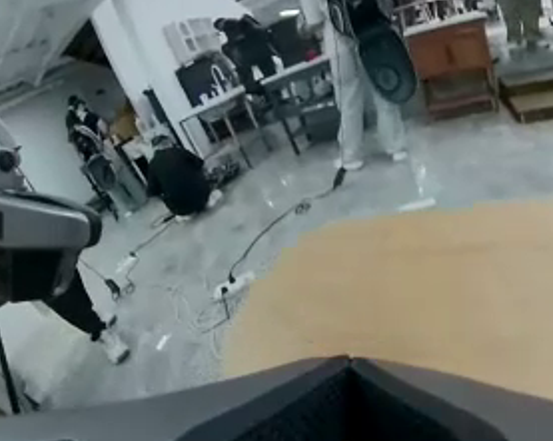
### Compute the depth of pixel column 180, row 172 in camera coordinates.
106.9 inches

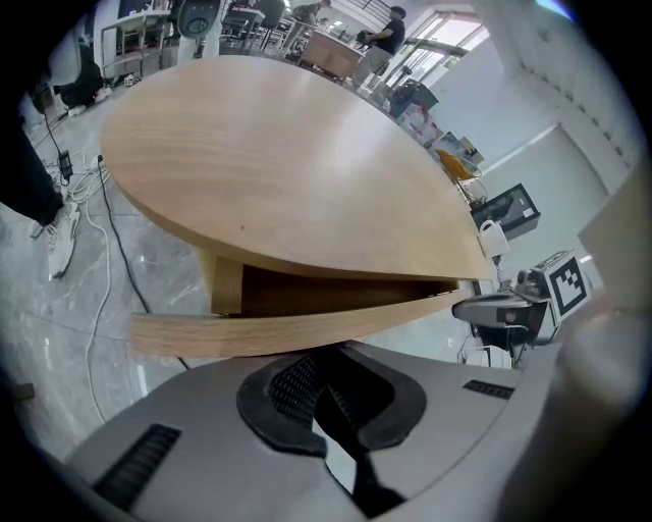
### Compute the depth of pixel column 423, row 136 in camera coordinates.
85.6 inches

